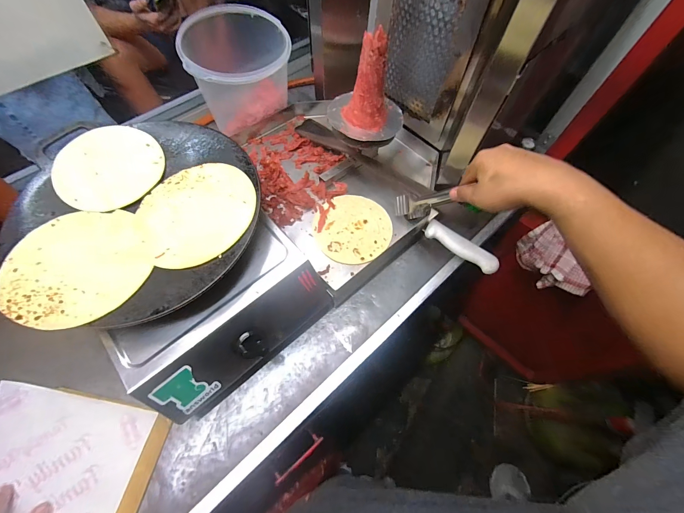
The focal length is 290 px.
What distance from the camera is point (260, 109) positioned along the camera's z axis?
64.1 centimetres

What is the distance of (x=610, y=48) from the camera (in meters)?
0.442

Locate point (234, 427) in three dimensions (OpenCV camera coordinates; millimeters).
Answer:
(-161, 256, 436)

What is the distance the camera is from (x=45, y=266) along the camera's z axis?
37.6 centimetres

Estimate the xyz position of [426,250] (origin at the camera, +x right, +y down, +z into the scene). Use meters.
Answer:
(0.169, -0.012, 0.584)

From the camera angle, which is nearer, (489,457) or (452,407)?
(489,457)

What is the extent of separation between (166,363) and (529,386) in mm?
1169

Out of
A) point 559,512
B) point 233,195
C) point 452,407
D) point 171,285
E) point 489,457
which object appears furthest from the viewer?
point 452,407

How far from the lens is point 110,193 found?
437mm

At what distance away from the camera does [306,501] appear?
1.285 ft

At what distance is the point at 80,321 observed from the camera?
341 mm

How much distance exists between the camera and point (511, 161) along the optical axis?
32.6 centimetres

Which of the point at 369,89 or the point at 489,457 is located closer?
the point at 369,89

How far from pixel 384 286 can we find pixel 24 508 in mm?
590

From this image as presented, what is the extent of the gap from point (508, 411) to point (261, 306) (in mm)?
1092

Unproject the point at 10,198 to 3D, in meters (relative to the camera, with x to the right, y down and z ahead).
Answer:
(-0.657, -0.114, 0.578)

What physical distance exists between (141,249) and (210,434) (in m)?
0.285

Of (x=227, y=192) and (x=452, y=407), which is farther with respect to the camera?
(x=452, y=407)

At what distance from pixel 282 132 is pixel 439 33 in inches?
14.07

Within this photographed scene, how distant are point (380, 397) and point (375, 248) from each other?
1.035 metres

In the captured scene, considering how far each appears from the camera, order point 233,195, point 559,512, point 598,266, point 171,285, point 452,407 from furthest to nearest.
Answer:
point 452,407, point 233,195, point 171,285, point 598,266, point 559,512

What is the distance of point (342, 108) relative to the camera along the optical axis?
20.69 inches

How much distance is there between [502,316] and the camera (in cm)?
109.8
